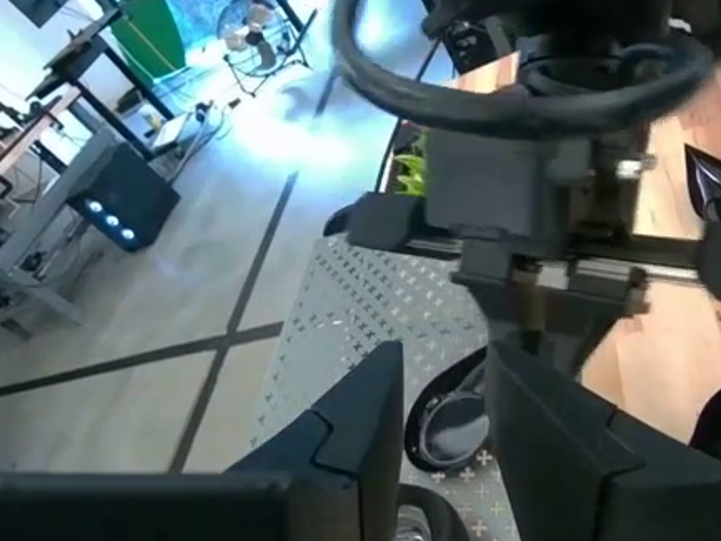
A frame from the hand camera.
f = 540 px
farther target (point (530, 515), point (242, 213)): point (242, 213)
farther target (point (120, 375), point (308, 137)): point (308, 137)
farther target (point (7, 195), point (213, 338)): point (7, 195)
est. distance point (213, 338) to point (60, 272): 1.71 m
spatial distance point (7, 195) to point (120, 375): 1.56 m
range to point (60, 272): 3.40 m
